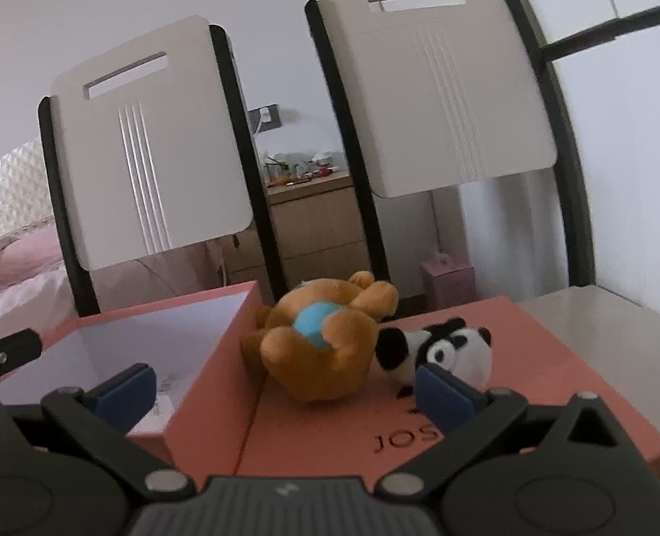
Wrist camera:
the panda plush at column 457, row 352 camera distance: 28.1 cm
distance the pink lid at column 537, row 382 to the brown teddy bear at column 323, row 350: 18.6 cm
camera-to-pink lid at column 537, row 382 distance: 29.7 cm
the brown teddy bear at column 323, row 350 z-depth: 31.3 cm
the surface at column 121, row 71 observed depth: 50.1 cm
